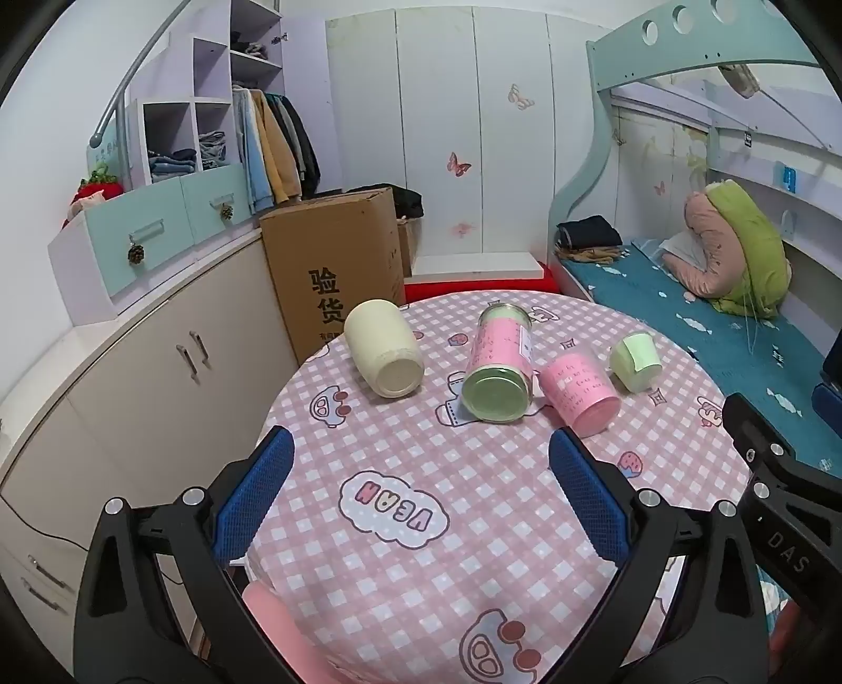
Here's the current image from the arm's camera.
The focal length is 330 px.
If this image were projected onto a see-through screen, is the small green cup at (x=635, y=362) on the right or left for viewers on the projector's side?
right
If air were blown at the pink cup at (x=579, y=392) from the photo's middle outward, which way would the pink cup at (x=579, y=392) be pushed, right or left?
right
